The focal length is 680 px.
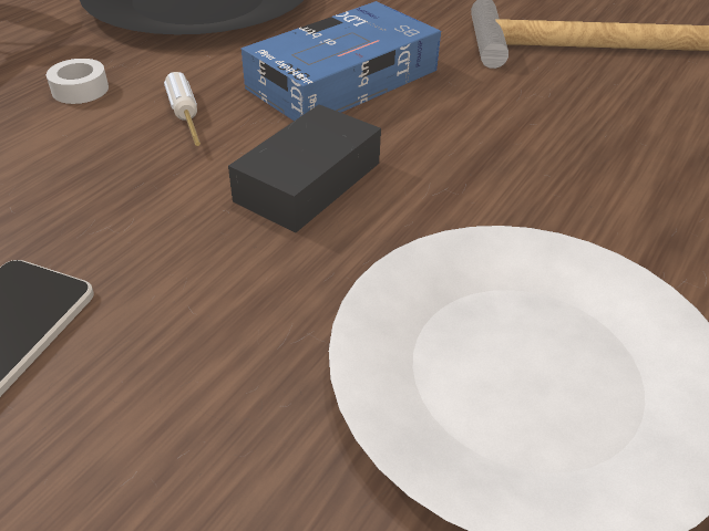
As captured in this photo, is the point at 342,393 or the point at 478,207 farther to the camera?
the point at 478,207

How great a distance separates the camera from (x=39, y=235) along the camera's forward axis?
18.99 inches

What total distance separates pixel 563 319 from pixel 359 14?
389 millimetres

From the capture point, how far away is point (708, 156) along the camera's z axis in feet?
1.884

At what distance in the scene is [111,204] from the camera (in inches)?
20.08

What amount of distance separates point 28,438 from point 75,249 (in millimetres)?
153

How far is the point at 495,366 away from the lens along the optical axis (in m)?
0.401

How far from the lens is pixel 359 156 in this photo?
1.716 ft

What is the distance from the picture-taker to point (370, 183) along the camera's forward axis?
0.537 m

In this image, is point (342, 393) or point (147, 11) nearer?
point (342, 393)

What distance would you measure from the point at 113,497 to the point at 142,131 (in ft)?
1.128

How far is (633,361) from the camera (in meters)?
0.406

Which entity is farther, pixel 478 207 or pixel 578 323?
pixel 478 207

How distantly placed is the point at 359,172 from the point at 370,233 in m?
0.066

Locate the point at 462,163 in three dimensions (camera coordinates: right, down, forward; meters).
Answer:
(0.088, -0.084, 0.559)

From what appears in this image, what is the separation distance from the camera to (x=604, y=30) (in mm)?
699

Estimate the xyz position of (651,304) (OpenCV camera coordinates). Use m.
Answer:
(0.185, 0.024, 0.428)
